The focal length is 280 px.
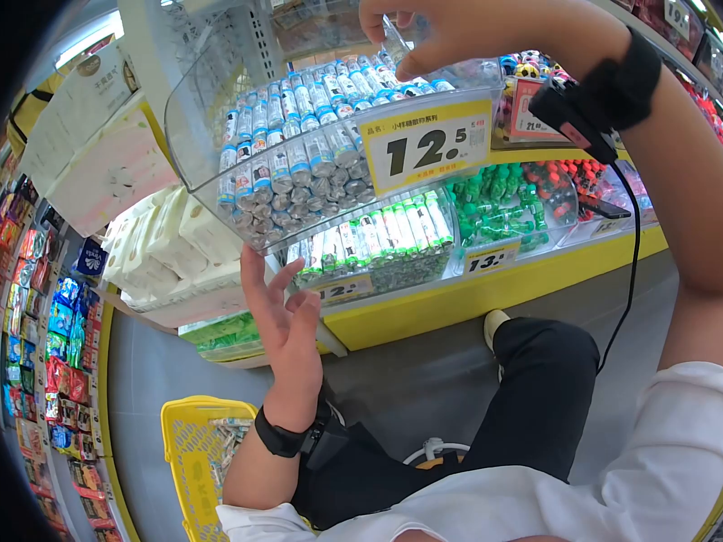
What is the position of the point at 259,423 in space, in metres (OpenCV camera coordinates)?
(-0.114, 0.159, 0.249)

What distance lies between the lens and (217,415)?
0.60 m

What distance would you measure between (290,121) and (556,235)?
0.53 meters

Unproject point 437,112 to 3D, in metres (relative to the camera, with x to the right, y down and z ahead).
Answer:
(0.047, -0.108, 0.159)

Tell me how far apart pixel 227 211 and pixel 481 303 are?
2.407 feet

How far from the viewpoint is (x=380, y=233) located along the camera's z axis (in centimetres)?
39.1

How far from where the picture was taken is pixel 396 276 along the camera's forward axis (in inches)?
17.12

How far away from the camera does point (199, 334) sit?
0.57m

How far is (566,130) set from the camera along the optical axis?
0.424 ft

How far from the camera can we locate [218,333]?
1.913 ft

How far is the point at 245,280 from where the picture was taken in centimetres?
23.2

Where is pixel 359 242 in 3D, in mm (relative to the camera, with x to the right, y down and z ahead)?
(-4, -42, 409)

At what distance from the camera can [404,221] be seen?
0.40m

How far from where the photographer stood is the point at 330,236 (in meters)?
0.39
